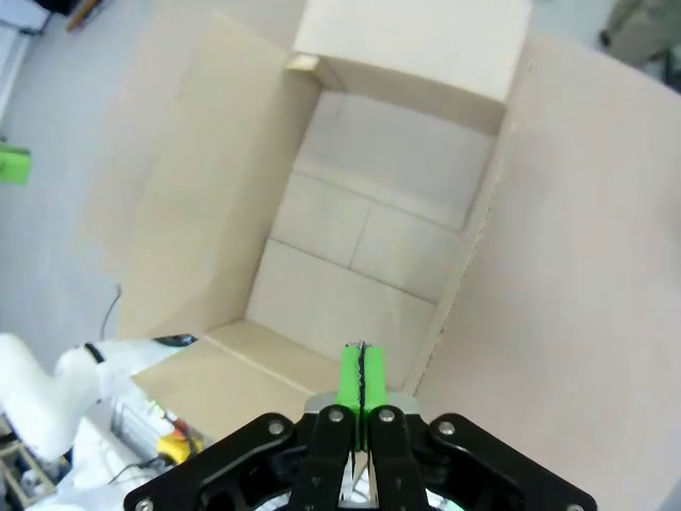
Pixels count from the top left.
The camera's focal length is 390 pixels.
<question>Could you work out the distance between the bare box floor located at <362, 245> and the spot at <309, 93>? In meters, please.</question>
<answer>around 0.208 m</answer>
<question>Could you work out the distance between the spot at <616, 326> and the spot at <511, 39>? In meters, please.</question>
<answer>around 0.350 m</answer>
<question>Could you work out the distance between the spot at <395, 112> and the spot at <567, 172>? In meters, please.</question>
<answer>around 0.228 m</answer>
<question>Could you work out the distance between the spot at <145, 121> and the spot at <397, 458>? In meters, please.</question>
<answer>around 0.698 m</answer>
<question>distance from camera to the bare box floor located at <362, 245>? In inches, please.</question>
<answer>around 19.0 in</answer>
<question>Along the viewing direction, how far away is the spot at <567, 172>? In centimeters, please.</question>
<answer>around 39.6 cm</answer>
